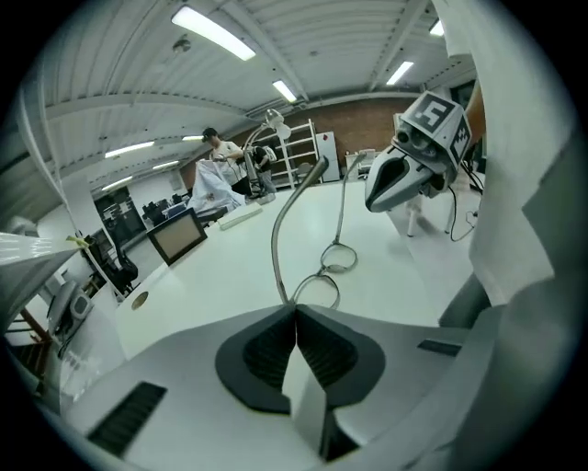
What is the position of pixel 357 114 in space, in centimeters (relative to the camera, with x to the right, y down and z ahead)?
(207.5, -377.2, 335.0)

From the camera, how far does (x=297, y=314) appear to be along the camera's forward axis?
100mm

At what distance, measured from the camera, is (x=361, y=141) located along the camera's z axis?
3.735m

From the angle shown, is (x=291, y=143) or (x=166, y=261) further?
(x=291, y=143)

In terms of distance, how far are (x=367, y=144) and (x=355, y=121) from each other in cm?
83.9

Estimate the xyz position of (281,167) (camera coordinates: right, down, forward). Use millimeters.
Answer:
(-371, -2230, 4454)

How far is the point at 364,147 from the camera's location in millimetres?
3806

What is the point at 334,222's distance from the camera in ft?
1.016

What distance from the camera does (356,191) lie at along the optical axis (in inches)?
18.30

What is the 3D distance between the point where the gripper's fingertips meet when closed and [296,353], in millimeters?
66

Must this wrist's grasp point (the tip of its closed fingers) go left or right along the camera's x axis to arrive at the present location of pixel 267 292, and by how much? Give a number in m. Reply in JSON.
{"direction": "left", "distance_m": 0.042}

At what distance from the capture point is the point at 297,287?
179 mm

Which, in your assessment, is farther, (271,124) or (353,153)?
(353,153)

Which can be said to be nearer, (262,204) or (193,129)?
(262,204)

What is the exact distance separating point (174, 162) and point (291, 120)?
500.0cm

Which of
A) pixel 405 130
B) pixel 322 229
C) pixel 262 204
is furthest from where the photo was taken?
pixel 262 204

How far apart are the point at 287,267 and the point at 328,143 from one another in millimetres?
4503

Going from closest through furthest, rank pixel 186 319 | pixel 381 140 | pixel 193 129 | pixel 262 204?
pixel 186 319 < pixel 262 204 < pixel 193 129 < pixel 381 140

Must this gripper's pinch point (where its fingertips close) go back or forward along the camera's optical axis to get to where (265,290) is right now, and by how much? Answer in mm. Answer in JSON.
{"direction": "forward", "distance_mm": 77}

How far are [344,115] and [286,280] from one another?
5.289 metres

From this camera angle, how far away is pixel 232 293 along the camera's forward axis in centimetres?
19.2

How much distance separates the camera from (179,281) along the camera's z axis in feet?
0.794

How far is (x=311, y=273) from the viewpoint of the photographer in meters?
0.195

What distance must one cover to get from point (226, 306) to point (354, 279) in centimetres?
18.0

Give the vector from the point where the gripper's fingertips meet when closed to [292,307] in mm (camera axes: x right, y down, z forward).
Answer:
(-8, 6, -7)

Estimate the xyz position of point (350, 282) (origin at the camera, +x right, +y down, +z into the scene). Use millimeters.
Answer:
(74, 64, 164)

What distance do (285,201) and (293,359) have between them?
1.668 ft
